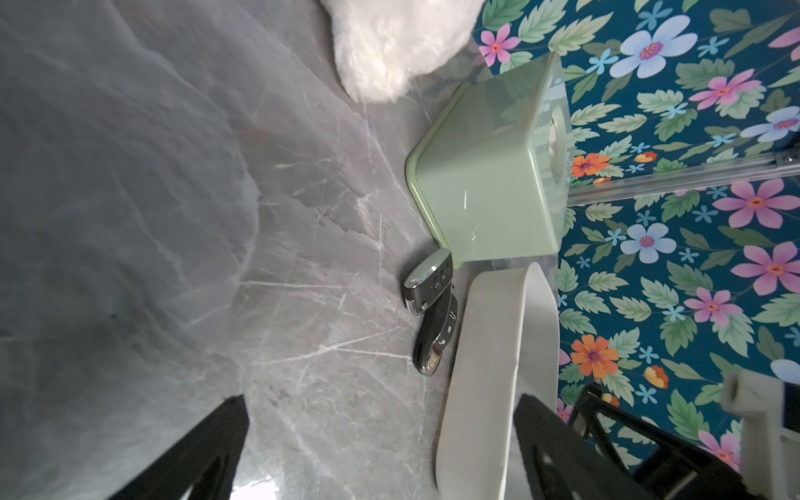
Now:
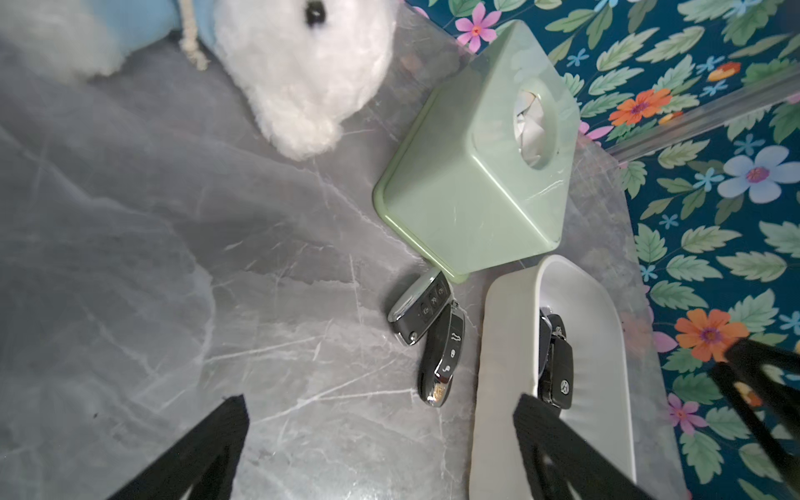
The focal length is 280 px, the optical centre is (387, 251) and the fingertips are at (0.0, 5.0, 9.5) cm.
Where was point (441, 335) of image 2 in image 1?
[442, 311]
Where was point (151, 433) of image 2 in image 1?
[175, 351]
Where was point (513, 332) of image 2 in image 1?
[497, 323]
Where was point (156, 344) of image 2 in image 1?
[194, 250]
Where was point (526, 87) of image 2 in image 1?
[553, 111]
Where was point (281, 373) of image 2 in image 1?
[309, 315]
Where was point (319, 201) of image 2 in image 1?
[364, 151]
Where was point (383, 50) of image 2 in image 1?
[471, 25]
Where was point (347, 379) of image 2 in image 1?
[362, 335]
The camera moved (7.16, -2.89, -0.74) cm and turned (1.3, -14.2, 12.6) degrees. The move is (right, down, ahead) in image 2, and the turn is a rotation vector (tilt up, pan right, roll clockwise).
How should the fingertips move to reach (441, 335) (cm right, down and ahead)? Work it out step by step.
Same point in image 1: (442, 311)
Lens distortion: small
Without the rotation = (442, 311) rotated by (-1.3, 14.2, -12.6) degrees = (534, 301)
Disparity in x = 534 - 441 = 93 px
Pixels from centre = 534 - 387 = 147 px
Depth = (focal length · move right - pixels from centre · move ahead) / disparity = (280 · 7.16 - 147 · (-0.74)) / 93 = (2004.8 - (-108.78)) / 93 = 2113.58 / 93 = 22.7 cm
Right of the camera ≈ 4.4 cm
Down from the camera ≈ 6.3 cm
Offset = (right, down, depth) - fingertips = (4.4, 6.3, 22.7) - (0.0, 5.0, 9.5) = (4.4, 1.3, 13.2) cm
Between the fingers? no
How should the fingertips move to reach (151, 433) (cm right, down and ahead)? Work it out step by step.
Same point in image 1: (175, 351)
Lens distortion: small
Without the rotation = (175, 351) rotated by (-1.3, 14.2, -12.6) degrees = (290, 377)
Disparity in x = 290 - 151 = 139 px
Pixels from centre = 290 - 387 = -97 px
Depth = (focal length · move right - pixels from centre · move ahead) / disparity = (280 · 7.16 - (-97) · (-0.74)) / 139 = (2004.8 - 71.78) / 139 = 1933.02 / 139 = 13.9 cm
Right of the camera ≈ -11.7 cm
Down from the camera ≈ 8.5 cm
Offset = (right, down, depth) - fingertips = (-11.7, 8.5, 13.9) - (0.0, 5.0, 9.5) = (-11.7, 3.5, 4.4) cm
Between the fingers? no
